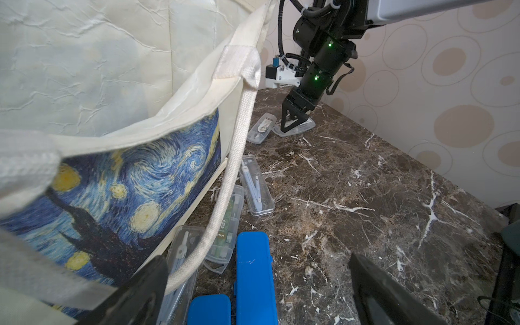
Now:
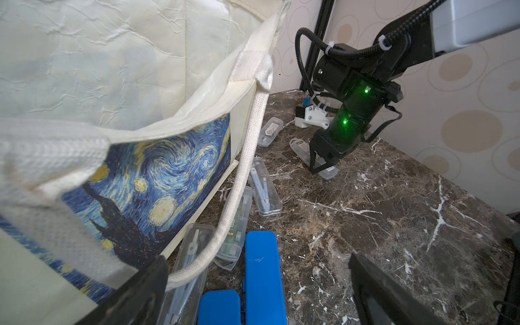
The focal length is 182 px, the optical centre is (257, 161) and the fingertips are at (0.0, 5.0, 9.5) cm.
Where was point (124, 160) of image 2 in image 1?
[99, 165]
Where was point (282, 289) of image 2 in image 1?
[274, 291]
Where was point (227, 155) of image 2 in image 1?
[217, 154]
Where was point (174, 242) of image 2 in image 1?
[160, 248]
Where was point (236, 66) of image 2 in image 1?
[221, 62]
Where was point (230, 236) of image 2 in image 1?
[220, 238]
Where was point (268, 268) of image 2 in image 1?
[260, 269]
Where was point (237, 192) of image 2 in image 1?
[225, 194]
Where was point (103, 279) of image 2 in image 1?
[68, 302]
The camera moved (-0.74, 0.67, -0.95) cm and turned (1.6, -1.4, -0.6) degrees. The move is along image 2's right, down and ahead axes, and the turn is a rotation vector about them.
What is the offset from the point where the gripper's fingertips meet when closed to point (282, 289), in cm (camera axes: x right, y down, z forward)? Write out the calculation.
Match in image 1: (274, 291)
Lens distortion: small
With the camera's turn undone = (274, 291) rotated by (-1.6, 1.4, 0.6) degrees = (277, 299)
Shift in y = 299 - 289 = 10 px
Pixels from centre = 299 - 161 = 138 px
Depth = (focal length · move down - pixels from centre · move ahead) / shift = (182 · 0.67 - 138 · (-0.95)) / 10 = (121.94 - (-131.1)) / 10 = 253.04 / 10 = 25.3 cm
Right of the camera ≈ 3.4 cm
Down from the camera ≈ 16.6 cm
From the fingertips = (right, down, depth) - fingertips = (3.4, 16.6, 25.3) - (0.0, 5.0, 9.5) = (3.4, 11.6, 15.8) cm
Between the fingers? no
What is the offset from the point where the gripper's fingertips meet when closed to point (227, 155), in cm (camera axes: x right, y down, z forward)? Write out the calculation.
Match in image 1: (217, 154)
Lens distortion: small
With the camera's turn undone = (217, 154) rotated by (-1.6, 1.4, 0.6) degrees = (222, 159)
Shift in x = 222 - 227 = -5 px, too small to triangulate
Estimated depth ≈ 29.1 cm
Right of the camera = (x - centre x) · depth / focal length = (227 - 257) · 29.1 / 182 = -4.8 cm
Down from the camera = (y - centre y) · depth / focal length = (155 - 161) · 29.1 / 182 = -1.0 cm
From the fingertips = (right, down, depth) - fingertips = (-4.8, -1.0, 29.1) - (0.0, 5.0, 9.5) = (-4.8, -6.0, 19.6) cm
Between the fingers? no
